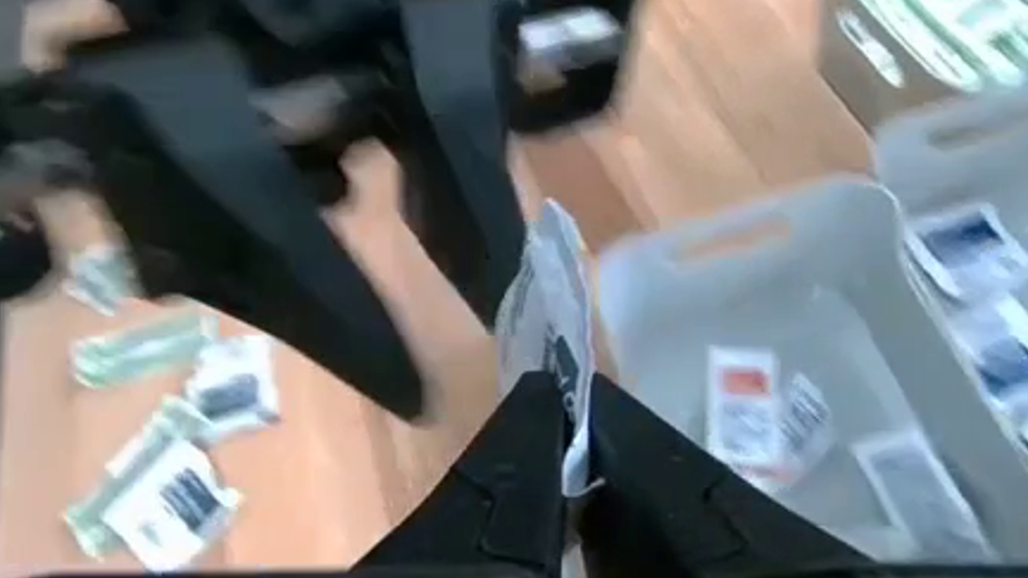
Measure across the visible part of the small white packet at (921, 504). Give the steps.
Real size ≈ 3.1 cm
Edges: (892, 523), (952, 484)
Size in pixels = sqrt((952 - 892)^2 + (523 - 484)^2) = 72 px
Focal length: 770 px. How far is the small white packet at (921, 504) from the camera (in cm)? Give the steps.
Distance from the camera = focal length * real size / size in pixels = 770 * 3.1 / 72 = 33.2 cm
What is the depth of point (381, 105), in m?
0.18
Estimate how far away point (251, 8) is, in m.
0.16
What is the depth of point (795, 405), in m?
0.36
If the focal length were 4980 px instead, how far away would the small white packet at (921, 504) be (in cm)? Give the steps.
Distance from the camera = focal length * real size / size in pixels = 4980 * 3.1 / 72 = 214.4 cm
